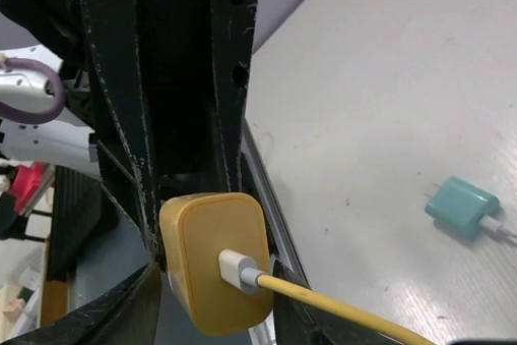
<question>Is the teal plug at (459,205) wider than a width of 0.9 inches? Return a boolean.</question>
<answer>True</answer>
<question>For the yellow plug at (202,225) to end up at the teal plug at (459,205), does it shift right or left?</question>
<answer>right</answer>
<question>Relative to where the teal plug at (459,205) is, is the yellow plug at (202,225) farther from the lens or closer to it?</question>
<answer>closer</answer>
